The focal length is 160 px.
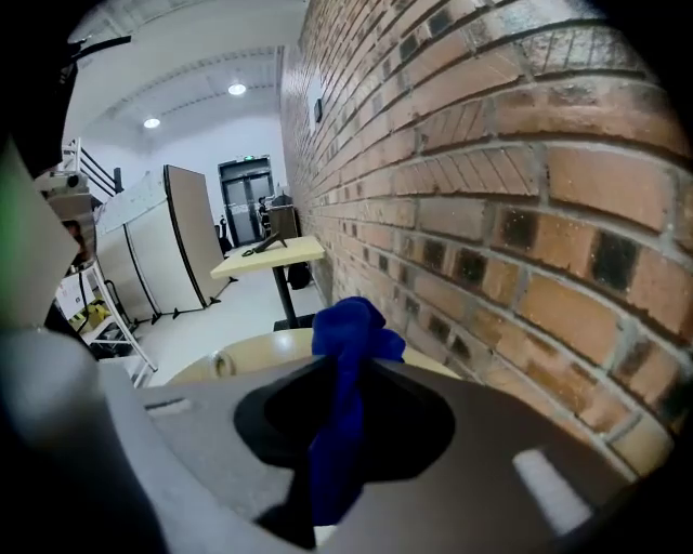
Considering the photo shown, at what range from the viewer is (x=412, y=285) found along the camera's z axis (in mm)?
312

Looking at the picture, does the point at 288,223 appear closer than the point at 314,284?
No

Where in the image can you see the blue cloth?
[347,337]

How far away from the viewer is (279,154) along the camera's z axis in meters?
4.512

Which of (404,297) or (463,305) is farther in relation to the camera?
(404,297)

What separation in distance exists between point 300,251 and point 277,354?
0.665 metres

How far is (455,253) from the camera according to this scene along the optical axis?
20.4cm

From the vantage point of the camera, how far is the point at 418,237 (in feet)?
0.875

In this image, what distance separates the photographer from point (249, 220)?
4996 millimetres

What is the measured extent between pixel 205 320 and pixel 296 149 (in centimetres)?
214.4

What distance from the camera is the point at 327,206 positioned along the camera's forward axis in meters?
0.784

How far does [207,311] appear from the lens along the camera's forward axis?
1643 mm

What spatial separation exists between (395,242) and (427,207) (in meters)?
0.112

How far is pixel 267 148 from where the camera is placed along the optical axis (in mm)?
4333

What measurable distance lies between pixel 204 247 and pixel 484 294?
8.946 ft

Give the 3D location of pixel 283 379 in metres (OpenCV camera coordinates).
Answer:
(-0.032, 0.051, 0.069)

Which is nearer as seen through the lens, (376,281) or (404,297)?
(404,297)

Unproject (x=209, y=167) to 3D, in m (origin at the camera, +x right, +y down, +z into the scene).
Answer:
(-4.581, -3.613, 3.852)
